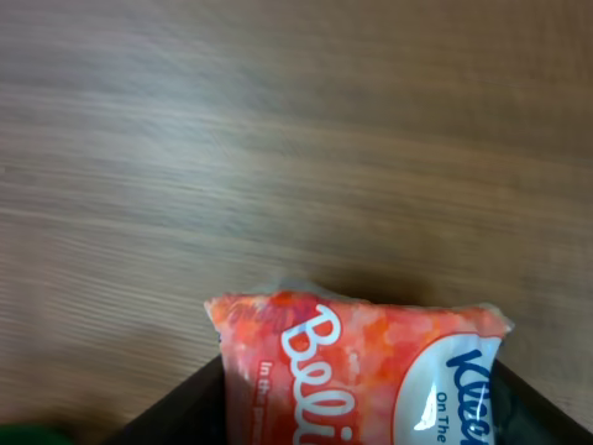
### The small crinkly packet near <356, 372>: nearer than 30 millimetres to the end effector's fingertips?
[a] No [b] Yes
b

